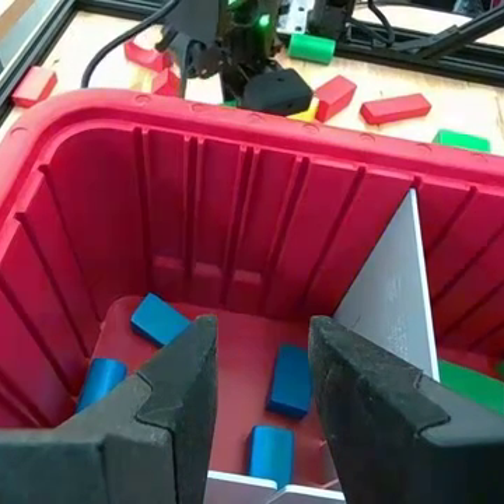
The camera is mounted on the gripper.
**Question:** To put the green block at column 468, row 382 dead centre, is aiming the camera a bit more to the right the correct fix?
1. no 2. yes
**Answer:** 2

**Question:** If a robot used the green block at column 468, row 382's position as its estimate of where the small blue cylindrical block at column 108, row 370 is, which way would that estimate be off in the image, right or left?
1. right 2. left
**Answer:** 1

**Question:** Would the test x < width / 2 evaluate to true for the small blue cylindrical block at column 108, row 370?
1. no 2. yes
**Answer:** 2

